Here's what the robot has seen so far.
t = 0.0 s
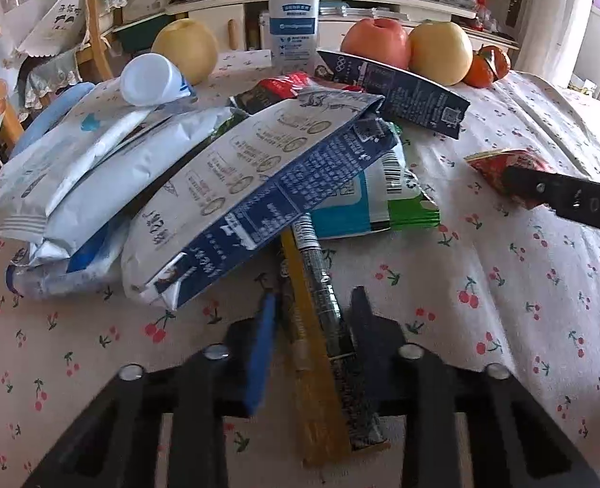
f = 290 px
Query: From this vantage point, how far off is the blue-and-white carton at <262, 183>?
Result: It's 11.7 centimetres away.
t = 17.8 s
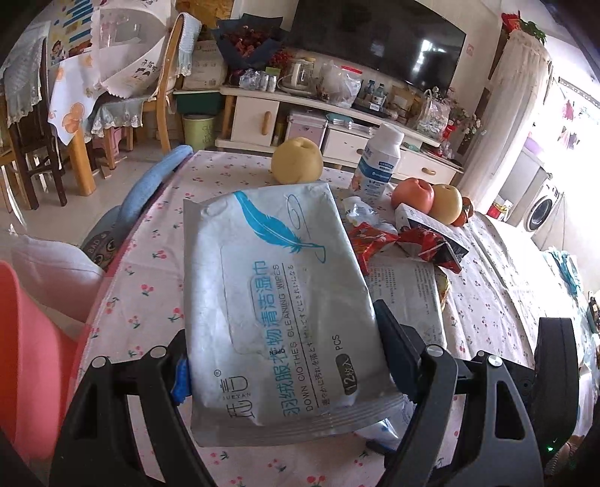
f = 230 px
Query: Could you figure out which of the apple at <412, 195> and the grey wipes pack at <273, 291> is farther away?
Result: I'd go with the apple.
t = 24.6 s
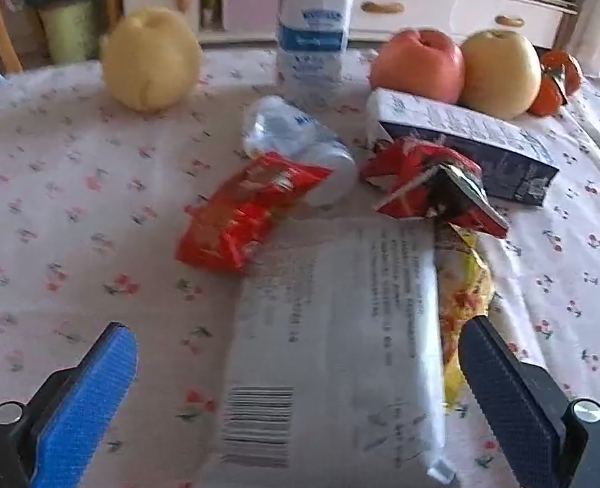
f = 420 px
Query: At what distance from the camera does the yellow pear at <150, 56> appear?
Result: 25.8 centimetres, roughly.
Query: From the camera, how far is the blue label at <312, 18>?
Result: Close to 25.3 centimetres.
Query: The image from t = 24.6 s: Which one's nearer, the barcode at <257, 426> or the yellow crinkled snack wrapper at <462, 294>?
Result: The barcode is closer to the camera.
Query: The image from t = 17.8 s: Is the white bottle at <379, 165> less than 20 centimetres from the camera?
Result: No
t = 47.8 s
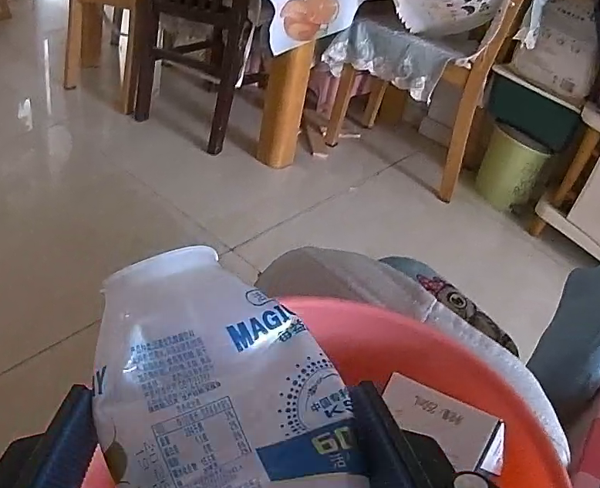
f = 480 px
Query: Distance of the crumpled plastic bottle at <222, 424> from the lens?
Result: It's about 10.2 centimetres away.
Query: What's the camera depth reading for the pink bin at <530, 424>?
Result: Roughly 18.0 centimetres from the viewpoint.
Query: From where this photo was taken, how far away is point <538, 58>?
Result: The depth is 127.7 centimetres.
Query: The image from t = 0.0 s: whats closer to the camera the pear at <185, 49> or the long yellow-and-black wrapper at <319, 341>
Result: That would be the long yellow-and-black wrapper.
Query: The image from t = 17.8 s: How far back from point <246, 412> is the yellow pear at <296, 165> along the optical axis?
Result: The yellow pear at <296, 165> sits 24.2 centimetres further back.
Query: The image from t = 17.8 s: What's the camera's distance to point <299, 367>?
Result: Point <299, 367> sits about 8.2 centimetres away.
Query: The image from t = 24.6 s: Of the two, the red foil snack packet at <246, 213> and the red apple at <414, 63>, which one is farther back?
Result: The red apple.
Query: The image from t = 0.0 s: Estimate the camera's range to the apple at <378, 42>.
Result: It's roughly 22.8 centimetres from the lens.
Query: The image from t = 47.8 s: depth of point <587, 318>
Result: 36.4 centimetres.
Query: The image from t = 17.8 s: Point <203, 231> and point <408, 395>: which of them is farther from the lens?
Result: Point <203, 231> is further away.
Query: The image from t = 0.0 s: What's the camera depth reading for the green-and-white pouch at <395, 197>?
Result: It's roughly 14.2 centimetres from the lens.
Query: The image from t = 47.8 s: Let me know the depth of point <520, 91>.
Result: Point <520, 91> sits about 130.8 centimetres away.
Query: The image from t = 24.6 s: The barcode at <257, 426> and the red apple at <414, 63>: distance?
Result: They're about 25.8 centimetres apart.
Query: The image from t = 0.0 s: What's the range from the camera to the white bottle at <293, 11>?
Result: 21.1 centimetres.
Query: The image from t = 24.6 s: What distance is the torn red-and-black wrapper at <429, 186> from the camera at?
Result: I'd say 17.0 centimetres.
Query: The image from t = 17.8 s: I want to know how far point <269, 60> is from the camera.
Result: Its depth is about 103.0 centimetres.
